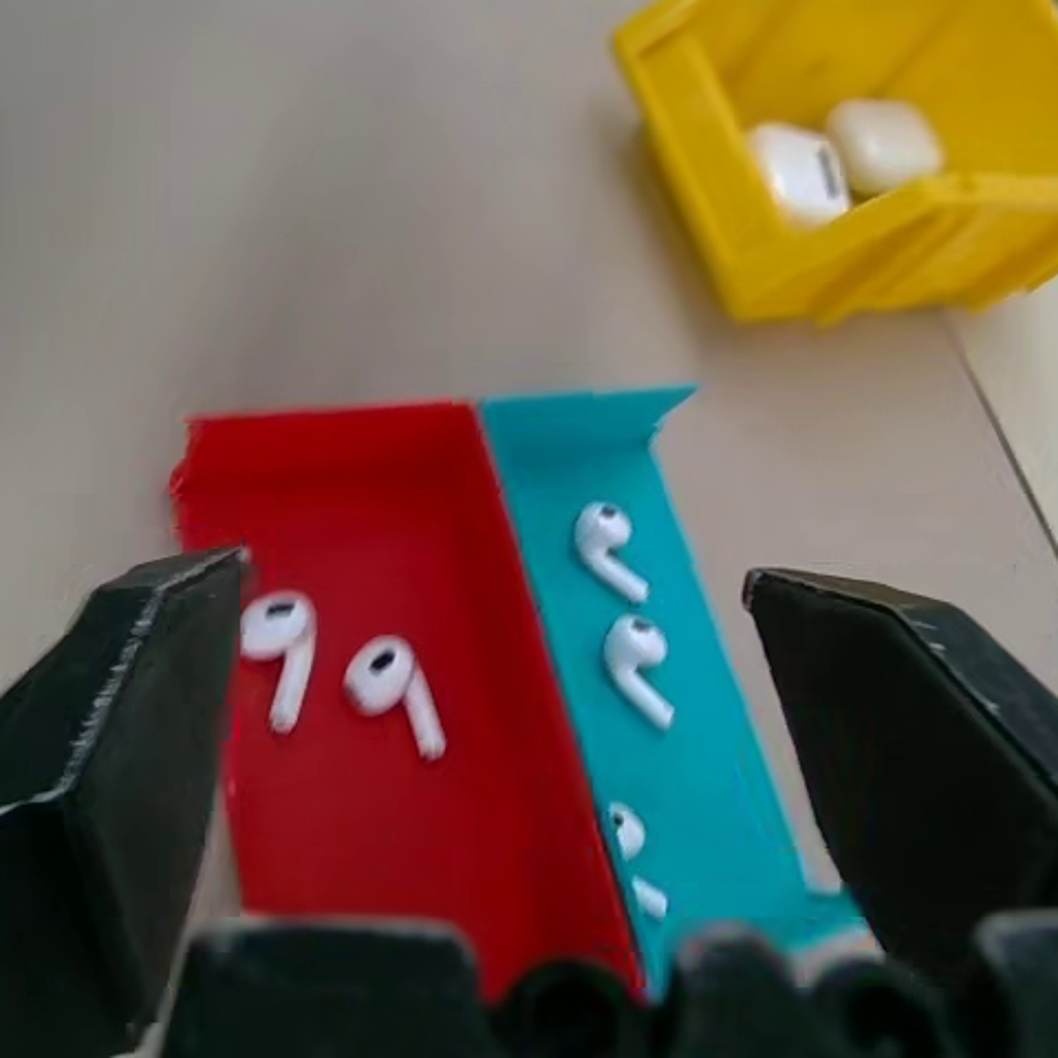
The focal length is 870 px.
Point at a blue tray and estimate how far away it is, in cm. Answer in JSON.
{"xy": [717, 805], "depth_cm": 23.8}
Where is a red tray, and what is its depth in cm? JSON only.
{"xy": [278, 640], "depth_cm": 20.5}
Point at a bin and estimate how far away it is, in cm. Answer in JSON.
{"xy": [893, 245], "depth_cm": 27.7}
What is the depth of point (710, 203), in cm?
29.3
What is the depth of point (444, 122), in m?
0.31
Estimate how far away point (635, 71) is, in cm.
31.1
